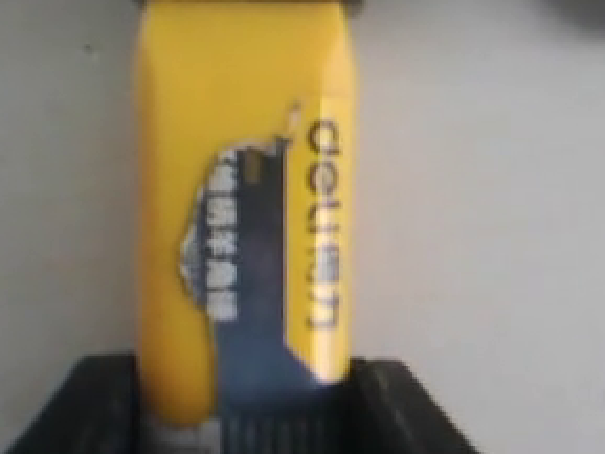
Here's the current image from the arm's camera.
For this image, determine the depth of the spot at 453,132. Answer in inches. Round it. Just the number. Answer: 5
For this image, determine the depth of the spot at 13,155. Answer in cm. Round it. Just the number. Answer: 13
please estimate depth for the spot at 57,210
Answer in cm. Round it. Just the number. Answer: 13
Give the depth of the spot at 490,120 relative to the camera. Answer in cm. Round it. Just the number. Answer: 13
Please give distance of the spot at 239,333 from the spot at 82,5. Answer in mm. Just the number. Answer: 51
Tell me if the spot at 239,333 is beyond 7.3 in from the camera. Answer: No
